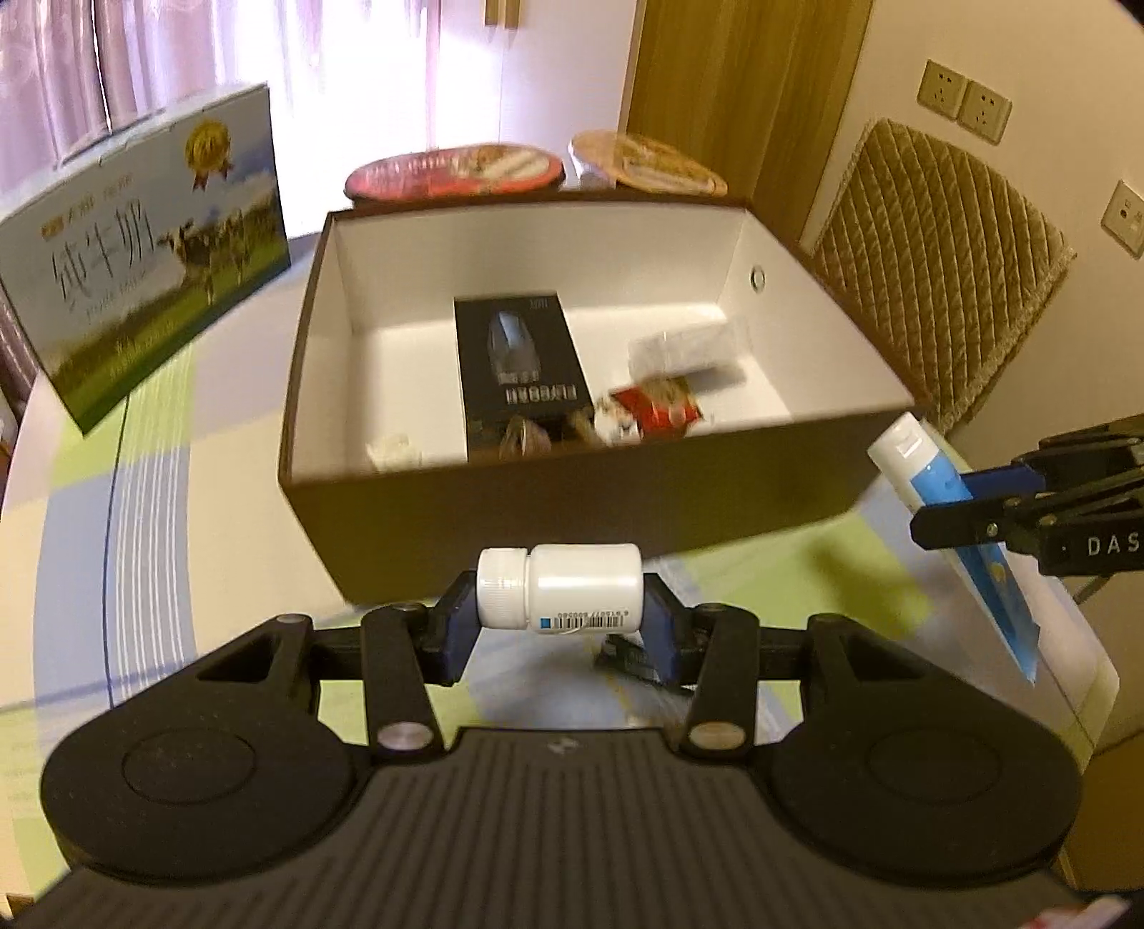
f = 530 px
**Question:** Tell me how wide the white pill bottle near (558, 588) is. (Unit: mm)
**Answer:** 24 millimetres

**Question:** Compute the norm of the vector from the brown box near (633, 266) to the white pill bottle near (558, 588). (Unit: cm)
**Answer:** 35.9 centimetres

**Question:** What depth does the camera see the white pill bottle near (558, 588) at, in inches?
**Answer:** 5.4 inches

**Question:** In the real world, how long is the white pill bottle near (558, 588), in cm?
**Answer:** 4.4 centimetres

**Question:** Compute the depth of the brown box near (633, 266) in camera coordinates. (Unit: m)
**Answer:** 0.430 metres

